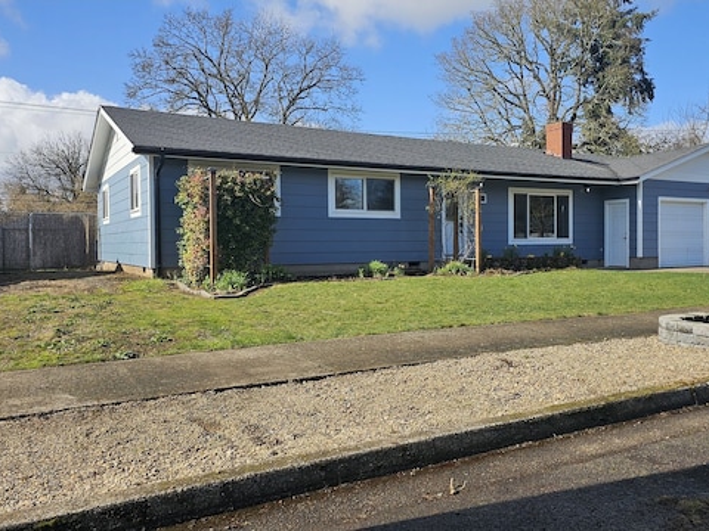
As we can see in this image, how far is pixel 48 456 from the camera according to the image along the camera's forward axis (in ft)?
13.7

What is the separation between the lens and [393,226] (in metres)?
17.3

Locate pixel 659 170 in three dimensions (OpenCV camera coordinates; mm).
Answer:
(9844, -3078, 20099)

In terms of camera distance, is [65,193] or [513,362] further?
[65,193]

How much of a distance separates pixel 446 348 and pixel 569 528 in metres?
4.26

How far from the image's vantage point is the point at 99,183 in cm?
2350

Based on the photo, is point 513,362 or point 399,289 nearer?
point 513,362

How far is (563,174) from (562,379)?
14.9m

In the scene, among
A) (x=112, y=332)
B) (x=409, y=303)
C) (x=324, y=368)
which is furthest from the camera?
(x=409, y=303)

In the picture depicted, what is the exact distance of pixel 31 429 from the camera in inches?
186

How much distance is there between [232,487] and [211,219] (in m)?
9.33

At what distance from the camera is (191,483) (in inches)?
142

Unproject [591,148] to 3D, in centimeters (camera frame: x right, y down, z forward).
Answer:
(1433, -710, 3791)

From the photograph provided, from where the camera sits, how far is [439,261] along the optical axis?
58.4 feet

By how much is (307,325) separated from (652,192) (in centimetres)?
1571

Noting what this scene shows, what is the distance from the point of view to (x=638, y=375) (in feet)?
19.9

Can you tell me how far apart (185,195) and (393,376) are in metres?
8.50

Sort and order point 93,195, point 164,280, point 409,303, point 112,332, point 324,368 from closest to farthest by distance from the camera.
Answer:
point 324,368
point 112,332
point 409,303
point 164,280
point 93,195

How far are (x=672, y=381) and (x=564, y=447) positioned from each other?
194 centimetres

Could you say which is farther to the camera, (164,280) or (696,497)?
(164,280)

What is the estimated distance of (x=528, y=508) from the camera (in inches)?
136

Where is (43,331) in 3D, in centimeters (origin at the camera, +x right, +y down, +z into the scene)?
(-394, 84, 845)

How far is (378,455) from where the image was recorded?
4.08m
